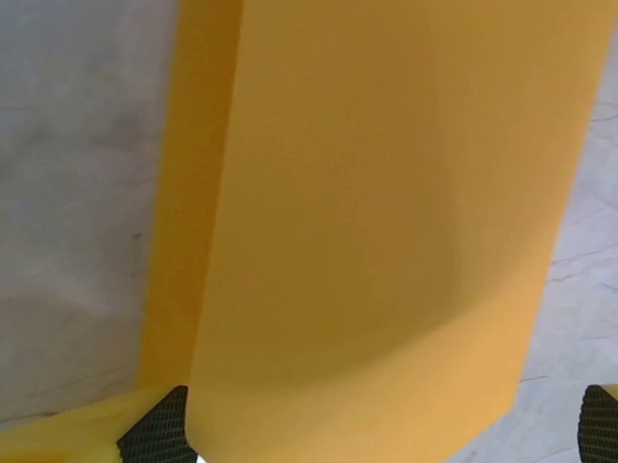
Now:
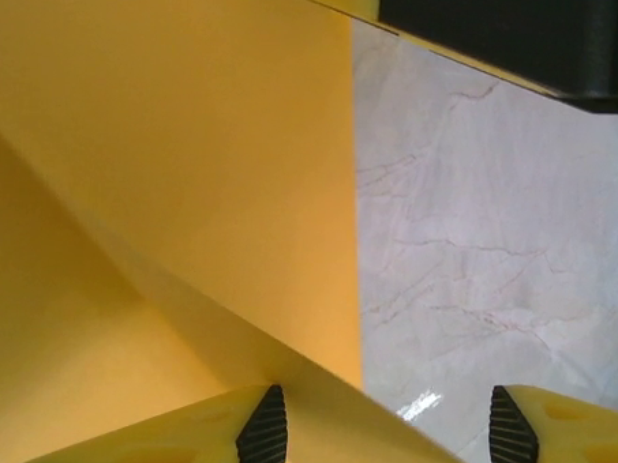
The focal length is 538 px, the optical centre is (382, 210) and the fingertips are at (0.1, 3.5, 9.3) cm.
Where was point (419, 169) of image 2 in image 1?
out of view
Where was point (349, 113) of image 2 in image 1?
[607, 31]
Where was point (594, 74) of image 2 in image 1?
out of view
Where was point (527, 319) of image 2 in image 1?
out of view
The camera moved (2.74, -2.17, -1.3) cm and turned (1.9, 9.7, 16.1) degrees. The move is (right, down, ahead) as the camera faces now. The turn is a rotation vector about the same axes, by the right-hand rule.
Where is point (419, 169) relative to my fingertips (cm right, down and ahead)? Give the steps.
In image 1: out of view, so can't triangulate
Estimated depth ≈ 17.3 cm
Right of the camera = (x - centre x) · depth / focal length = (419 - 382) · 17.3 / 538 = 1.2 cm
Down from the camera = (y - centre y) · depth / focal length = (169 - 210) · 17.3 / 538 = -1.3 cm
Offset = (right, down, depth) - fingertips = (1.2, -1.3, 17.3) - (0.1, 3.5, 9.3) = (1.1, -4.8, 8.0) cm
Between the fingers? no
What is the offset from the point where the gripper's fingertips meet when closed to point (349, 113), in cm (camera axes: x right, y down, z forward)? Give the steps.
In image 1: (607, 31)
Lens distortion: small
With the camera's turn undone = (607, 31) rotated by (-1.9, -9.7, -16.1) degrees = (454, 18)
Parallax in x = 454 - 349 = 105 px
Pixels from centre = 454 - 382 = 72 px
Depth = (focal length · move right - pixels from centre · move ahead) / parallax = (538 · 2.74 - 72 · (-1.3)) / 105 = (1474.12 - (-93.6)) / 105 = 1567.72 / 105 = 14.9 cm
Right of the camera = (x - centre x) · depth / focal length = (349 - 382) · 14.9 / 538 = -0.9 cm
Down from the camera = (y - centre y) · depth / focal length = (113 - 210) · 14.9 / 538 = -2.7 cm
Offset = (right, down, depth) - fingertips = (-0.9, -2.7, 14.9) - (0.1, 3.5, 9.3) = (-1.0, -6.2, 5.6) cm
Between the fingers? no
